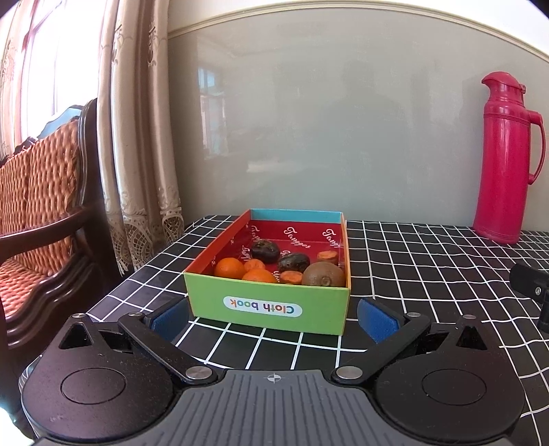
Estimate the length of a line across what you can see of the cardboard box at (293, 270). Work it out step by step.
Real size ≈ 17.0 cm
Edge pixels: (190, 264), (350, 274)
Size in the image = √((350 - 190)² + (274 - 264)²) = 160 px
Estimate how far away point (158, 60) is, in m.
0.477
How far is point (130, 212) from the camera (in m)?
0.552
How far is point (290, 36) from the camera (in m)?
0.474
